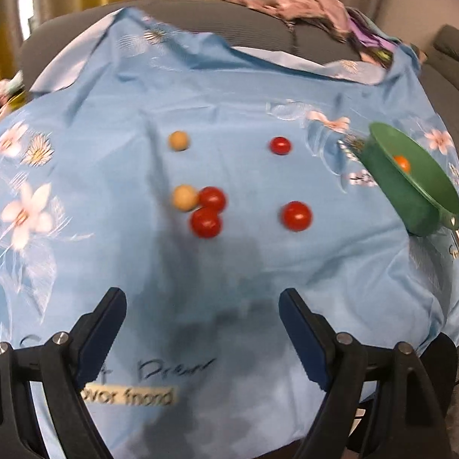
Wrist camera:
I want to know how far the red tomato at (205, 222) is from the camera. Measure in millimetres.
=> 203 mm.
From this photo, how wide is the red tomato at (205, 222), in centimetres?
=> 2.7 cm.
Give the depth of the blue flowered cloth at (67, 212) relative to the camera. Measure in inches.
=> 8.5 in.
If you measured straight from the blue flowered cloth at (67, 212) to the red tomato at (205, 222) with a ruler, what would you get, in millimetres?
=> 149 mm.
